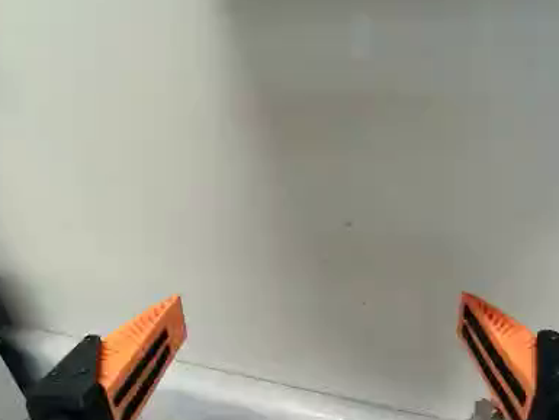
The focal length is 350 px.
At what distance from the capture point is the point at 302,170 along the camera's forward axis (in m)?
0.269

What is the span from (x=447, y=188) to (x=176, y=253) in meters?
0.255

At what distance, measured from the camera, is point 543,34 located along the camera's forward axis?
0.598 ft

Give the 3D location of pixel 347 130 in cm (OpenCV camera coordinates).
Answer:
(4.9, -5.6, 24.4)

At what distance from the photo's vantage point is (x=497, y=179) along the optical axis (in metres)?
0.220

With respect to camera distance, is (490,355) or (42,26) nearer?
(490,355)

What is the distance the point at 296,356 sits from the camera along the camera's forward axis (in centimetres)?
35.4

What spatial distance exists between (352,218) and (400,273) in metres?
0.062

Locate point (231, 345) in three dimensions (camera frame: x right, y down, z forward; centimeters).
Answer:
(-5.1, 14.7, 38.0)

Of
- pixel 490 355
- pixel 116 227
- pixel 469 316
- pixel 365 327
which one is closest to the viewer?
pixel 490 355

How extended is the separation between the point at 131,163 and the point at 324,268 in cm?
19.4

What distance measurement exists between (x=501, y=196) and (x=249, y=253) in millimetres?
210

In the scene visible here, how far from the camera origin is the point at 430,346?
0.293 meters

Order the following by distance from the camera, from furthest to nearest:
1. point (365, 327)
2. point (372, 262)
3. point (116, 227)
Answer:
point (116, 227)
point (365, 327)
point (372, 262)

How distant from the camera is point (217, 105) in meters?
0.273

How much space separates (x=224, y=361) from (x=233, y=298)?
95mm

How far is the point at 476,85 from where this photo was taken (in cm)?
20.4

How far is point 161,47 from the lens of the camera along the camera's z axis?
27.1 centimetres

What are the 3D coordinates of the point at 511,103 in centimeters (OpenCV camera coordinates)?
(14.2, -6.5, 20.1)

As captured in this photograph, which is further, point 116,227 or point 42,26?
point 116,227

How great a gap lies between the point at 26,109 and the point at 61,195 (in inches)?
3.27

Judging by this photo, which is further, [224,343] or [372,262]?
[224,343]

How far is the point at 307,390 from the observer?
0.369m
